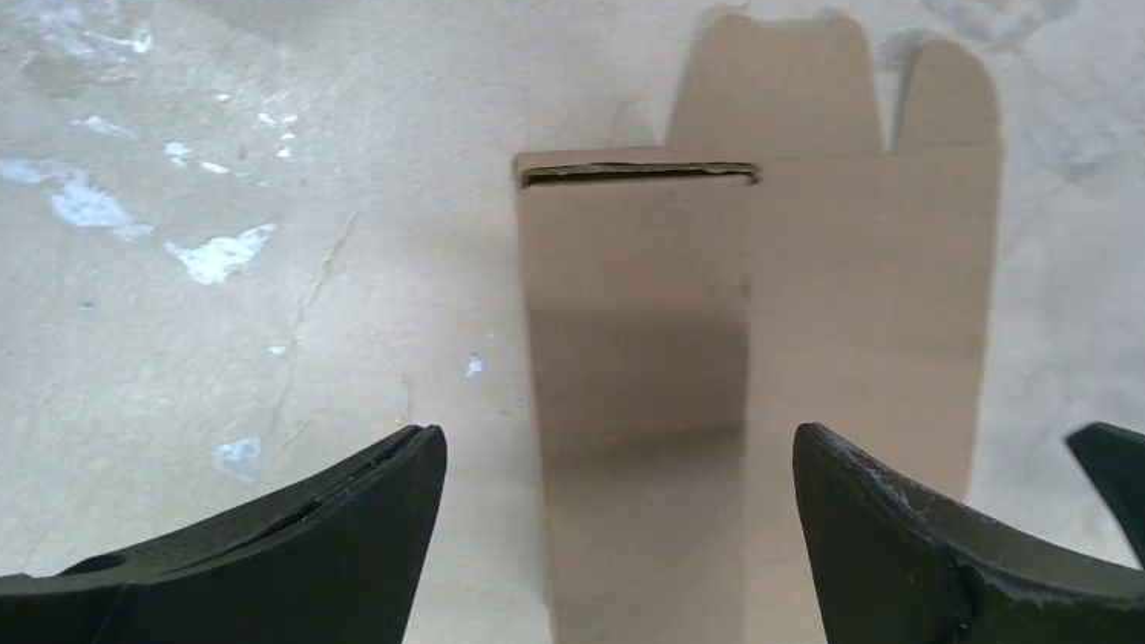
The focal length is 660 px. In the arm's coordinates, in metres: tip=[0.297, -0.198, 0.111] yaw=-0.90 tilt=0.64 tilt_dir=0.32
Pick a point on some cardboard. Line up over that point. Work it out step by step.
Cardboard: pixel (872, 226)
Going straight down, the gripper lands at: (599, 407)
Gap right in the image ≈ 0.122 m
Gap up in the image ≈ 0.038 m
Image right, in the arm's axes = (cos(yaw), sin(yaw)) = (cos(-0.90), sin(-0.90)) = (0.622, -0.783)
Image up, in the arm's axes = (-sin(yaw), cos(yaw)) = (0.783, 0.622)
Move = gap right · image right + gap up · image up = 0.122 · (0.622, -0.783) + 0.038 · (0.783, 0.622) = (0.106, -0.072) m
New position = tip + move = (0.297, -0.198) + (0.106, -0.072) = (0.403, -0.270) m
Distance to move = √(0.106² + (-0.072)²) = 0.128 m
Already lined up (within 0.02 m)? 0.128 ≥ 0.02, so no
